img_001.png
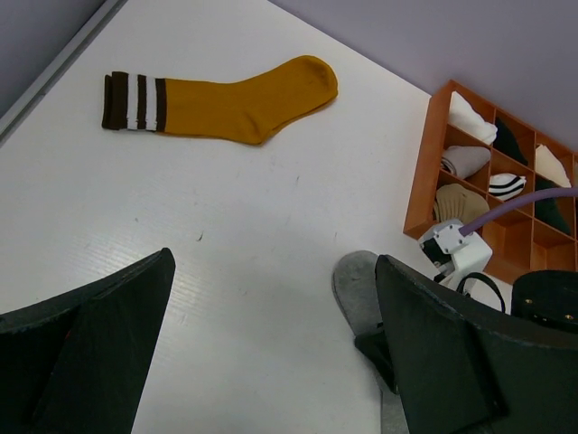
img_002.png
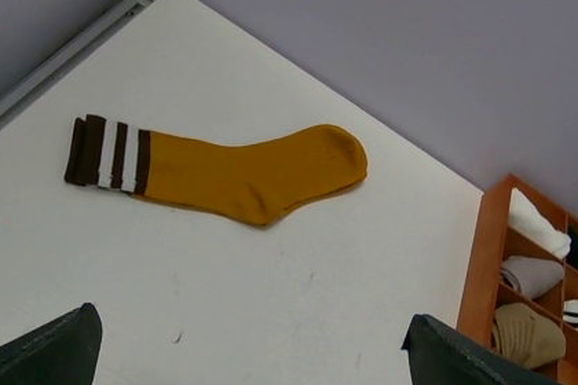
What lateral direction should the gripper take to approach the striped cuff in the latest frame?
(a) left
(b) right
a
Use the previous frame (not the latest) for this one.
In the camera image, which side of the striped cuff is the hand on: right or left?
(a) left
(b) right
b
